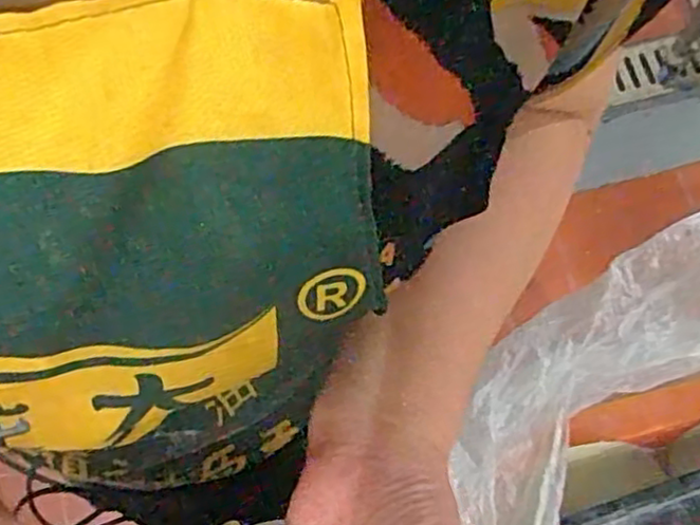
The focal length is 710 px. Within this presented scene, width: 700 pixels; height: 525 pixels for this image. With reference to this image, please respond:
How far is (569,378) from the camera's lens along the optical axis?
44.8 centimetres

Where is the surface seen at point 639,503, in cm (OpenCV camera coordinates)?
(19.7, 16.5, 46.1)

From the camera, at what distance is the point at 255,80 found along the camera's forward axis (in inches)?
7.96

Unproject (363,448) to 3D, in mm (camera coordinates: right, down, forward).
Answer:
(6, 79, 288)

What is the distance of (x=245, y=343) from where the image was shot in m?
0.267

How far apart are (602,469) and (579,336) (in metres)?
0.102

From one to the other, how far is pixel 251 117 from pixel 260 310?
0.245 ft

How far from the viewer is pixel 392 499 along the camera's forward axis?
0.272 metres

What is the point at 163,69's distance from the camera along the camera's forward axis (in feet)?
0.639

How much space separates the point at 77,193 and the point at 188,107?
43 mm

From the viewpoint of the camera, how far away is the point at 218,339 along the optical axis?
26.4 cm

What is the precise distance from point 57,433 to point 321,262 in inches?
5.28

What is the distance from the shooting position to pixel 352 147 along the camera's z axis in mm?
222

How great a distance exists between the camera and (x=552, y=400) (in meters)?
0.435

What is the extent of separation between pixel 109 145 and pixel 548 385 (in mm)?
321

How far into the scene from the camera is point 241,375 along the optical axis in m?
0.282

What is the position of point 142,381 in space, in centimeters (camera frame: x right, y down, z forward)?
(-8.0, 4.7, 27.1)

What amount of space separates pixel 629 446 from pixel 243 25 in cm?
40.9
